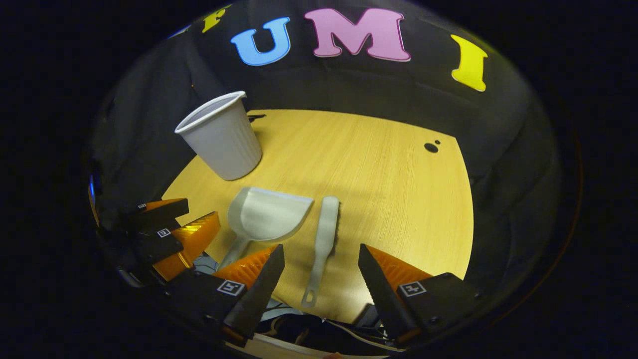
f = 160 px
Measure how far the dustpan at x=264, y=214 and the point at x=258, y=282 are from each other.
Answer:
~0.316 meters.
Not the pixel distance, the real one: how far is the point at x=304, y=257 from the point at x=353, y=269?
Answer:
~0.107 meters.
What depth would a depth sensor at the camera report for the dustpan at x=264, y=214?
Answer:
~0.375 meters.
How far back is the point at x=212, y=199 relative to the point at x=353, y=269, as seen by the camera?
Answer:
~0.149 meters.
What depth would a depth sensor at the camera report for the point at x=304, y=257?
Answer:
~0.303 meters.
Relative to the point at x=425, y=175, how far back does the point at x=316, y=135 sit?
Answer:
~0.145 meters.
Depth to the point at x=412, y=238, please.
Answer:
~0.289 meters.
